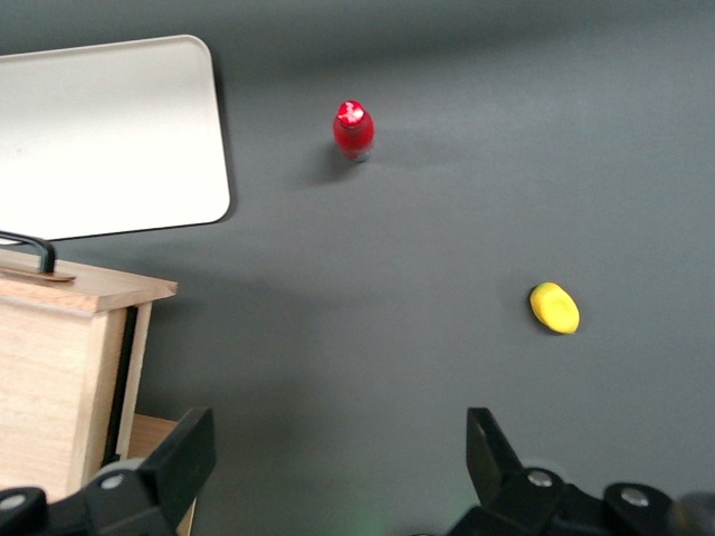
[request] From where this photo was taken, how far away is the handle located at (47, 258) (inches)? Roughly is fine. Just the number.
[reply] 16
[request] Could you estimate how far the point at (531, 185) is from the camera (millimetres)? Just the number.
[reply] 648
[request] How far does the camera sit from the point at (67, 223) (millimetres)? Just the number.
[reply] 651
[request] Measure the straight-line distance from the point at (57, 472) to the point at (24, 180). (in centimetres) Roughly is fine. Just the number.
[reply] 45
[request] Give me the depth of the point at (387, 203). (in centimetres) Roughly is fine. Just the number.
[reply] 65
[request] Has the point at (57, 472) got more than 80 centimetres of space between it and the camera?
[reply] No.
